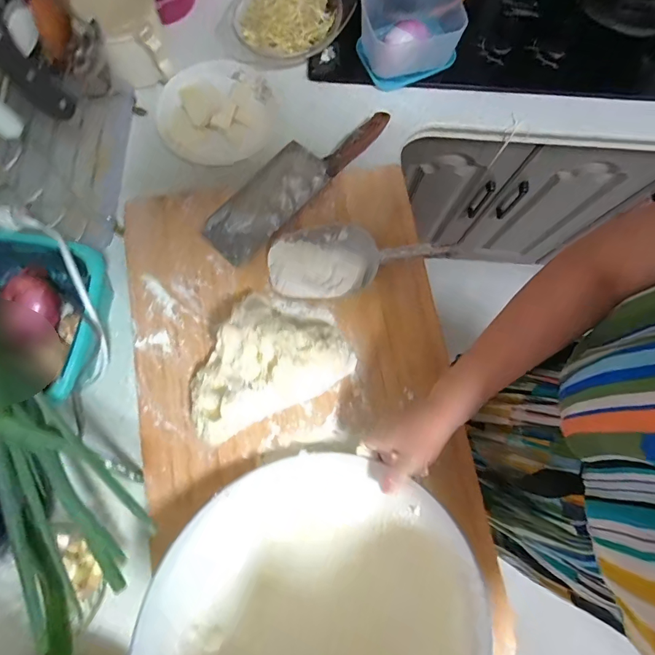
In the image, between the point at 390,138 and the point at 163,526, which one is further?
the point at 390,138

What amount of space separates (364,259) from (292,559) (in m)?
0.38

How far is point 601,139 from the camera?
663 mm

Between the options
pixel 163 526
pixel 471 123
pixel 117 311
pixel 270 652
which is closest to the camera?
pixel 270 652

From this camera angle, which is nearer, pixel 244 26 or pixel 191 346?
pixel 191 346

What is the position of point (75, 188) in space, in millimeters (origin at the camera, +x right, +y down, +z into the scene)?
(-349, -194, 564)

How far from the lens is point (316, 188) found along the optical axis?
0.59 meters

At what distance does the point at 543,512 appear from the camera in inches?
17.24

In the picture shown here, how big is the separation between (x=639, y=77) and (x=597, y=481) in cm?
93.3

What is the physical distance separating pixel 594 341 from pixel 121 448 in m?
0.55

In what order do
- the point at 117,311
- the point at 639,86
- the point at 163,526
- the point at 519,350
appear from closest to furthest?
the point at 519,350
the point at 163,526
the point at 117,311
the point at 639,86

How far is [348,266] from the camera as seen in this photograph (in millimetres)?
549

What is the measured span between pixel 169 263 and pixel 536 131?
62.3 cm

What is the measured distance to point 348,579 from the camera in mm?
475

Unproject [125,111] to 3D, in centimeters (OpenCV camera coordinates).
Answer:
(-30.1, -32.3, 60.0)

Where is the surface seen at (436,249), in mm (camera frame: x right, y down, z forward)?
(140, -100, 509)

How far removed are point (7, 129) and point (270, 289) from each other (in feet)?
1.01

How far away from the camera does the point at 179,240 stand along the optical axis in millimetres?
577

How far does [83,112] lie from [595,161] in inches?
35.46

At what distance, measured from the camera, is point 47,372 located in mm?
515

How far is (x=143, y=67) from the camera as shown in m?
0.60

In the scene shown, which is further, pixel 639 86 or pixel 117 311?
pixel 639 86

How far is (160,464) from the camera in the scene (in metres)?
0.52
